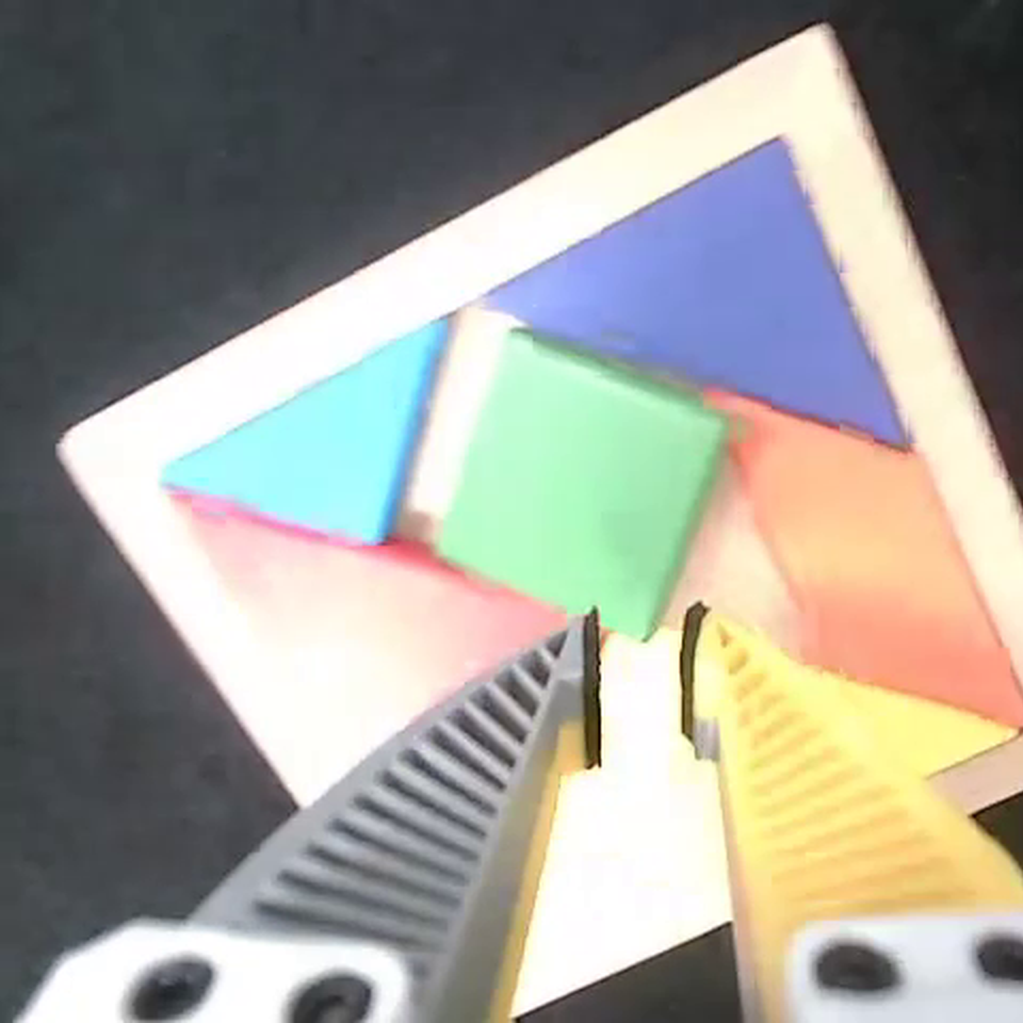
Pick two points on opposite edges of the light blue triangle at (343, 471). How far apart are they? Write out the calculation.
True size ≈ 2.5 cm
Endpoints: (300, 392), (382, 540)
Apparent size = √((382 − 300)² + (540 − 392)²) = 169 px
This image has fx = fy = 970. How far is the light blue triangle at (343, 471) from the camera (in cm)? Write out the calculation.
Depth = focal length × true size / apparent size = 970 × 2.5 / 169 = 14.3 cm
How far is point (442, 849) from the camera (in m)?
0.09
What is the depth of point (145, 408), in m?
0.14
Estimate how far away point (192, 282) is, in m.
0.14
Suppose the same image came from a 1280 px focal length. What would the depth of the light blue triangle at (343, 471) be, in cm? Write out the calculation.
Depth = focal length × true size / apparent size = 1280 × 2.5 / 169 = 18.9 cm
